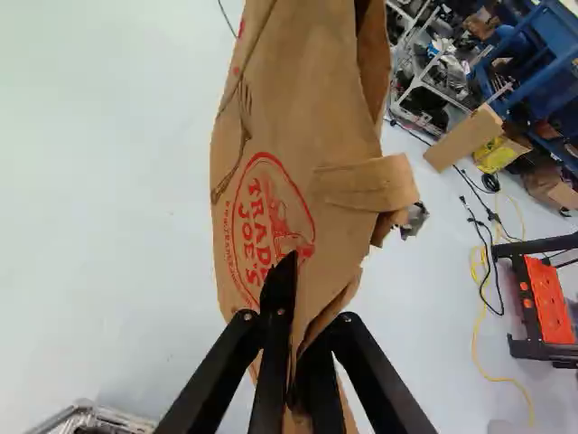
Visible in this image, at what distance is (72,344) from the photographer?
63.9 cm

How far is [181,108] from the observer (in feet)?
3.62

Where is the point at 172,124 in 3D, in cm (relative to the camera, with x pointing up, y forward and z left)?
(49.5, 105.1, 60.7)

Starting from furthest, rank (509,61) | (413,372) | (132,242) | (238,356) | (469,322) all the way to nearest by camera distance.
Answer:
(509,61) > (469,322) > (413,372) > (132,242) > (238,356)

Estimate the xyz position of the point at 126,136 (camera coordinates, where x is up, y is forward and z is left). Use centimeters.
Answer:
(39.3, 94.8, 75.5)

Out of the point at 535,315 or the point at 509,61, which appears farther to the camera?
the point at 509,61

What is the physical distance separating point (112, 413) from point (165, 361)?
16.9 centimetres

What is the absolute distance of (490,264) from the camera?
1.46 meters

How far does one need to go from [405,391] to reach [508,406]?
1.70 metres

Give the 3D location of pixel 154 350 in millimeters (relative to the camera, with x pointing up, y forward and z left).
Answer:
(-412, 703, 468)

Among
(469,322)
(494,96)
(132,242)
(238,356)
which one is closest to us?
(238,356)

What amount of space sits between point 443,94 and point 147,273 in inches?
81.87

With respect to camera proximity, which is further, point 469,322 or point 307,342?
point 469,322

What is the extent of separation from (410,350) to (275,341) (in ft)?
3.88

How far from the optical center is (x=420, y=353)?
3.358ft

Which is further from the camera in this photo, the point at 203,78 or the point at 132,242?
the point at 203,78

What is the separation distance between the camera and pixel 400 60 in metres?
1.95

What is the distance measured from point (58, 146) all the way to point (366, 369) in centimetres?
129.2

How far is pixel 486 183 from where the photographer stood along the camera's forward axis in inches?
74.16

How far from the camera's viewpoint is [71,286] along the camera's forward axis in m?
0.69

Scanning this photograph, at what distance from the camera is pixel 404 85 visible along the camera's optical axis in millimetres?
1757

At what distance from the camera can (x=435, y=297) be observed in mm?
1192

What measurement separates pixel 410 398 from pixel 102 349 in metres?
0.93
